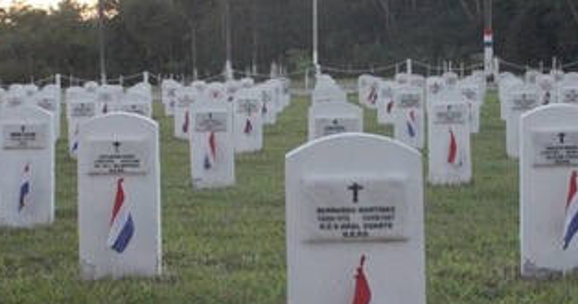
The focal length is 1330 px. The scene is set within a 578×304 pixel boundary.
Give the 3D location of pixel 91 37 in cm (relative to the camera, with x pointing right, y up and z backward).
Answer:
(-1158, 669, -7849)

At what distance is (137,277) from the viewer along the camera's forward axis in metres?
9.43

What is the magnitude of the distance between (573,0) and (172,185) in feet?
140

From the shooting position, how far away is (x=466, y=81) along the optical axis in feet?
96.7

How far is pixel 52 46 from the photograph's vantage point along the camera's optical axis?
7861 cm

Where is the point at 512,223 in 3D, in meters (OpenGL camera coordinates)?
(2.04, -0.66, -12.13)

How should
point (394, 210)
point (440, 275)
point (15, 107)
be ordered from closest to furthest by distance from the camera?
point (394, 210)
point (440, 275)
point (15, 107)

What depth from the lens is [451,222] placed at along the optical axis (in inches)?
487

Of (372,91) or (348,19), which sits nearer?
(372,91)

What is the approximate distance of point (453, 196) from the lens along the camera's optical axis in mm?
14658

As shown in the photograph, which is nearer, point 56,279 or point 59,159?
point 56,279

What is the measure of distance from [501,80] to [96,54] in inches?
1879

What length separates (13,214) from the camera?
483 inches

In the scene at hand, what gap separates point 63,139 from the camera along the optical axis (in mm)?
26135

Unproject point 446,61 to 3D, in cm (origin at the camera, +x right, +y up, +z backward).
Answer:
(753, 431, -6344)

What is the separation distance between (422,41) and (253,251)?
57.8m

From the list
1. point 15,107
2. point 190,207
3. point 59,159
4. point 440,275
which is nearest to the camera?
point 440,275

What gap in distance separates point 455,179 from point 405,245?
10.8m

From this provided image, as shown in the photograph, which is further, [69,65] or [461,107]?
[69,65]

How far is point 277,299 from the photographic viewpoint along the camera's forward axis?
8.51m

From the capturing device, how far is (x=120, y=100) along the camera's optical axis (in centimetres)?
2248

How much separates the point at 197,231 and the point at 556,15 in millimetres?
50914

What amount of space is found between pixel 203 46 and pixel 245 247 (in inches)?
2453
